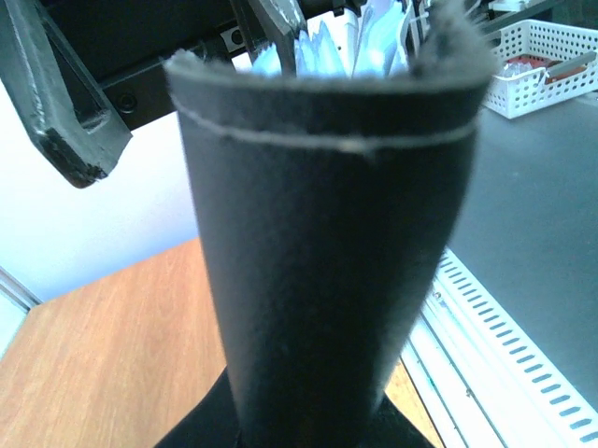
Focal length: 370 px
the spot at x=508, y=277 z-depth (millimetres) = 443
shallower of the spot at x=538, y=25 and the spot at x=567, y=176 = spot at x=567, y=176
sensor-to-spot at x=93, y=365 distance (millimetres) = 597
